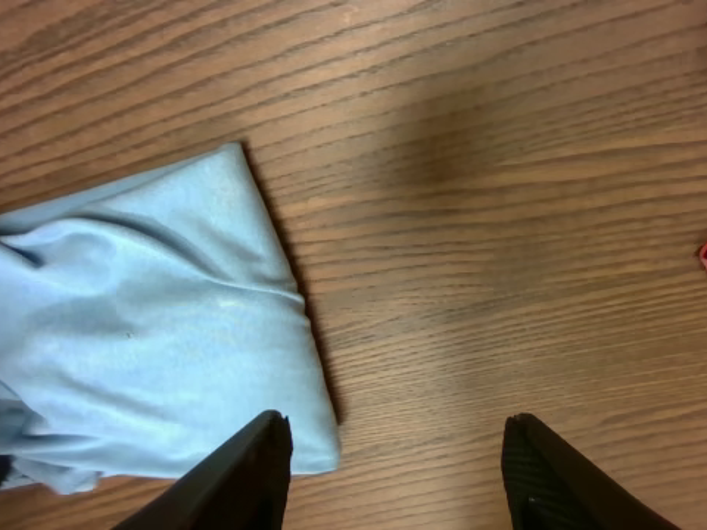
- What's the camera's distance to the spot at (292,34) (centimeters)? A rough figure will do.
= 22
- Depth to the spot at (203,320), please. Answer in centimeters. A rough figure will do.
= 26
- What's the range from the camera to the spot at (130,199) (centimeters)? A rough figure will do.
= 24
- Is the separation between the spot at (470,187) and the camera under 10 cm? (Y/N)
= N
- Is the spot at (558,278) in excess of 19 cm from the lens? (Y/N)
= Y
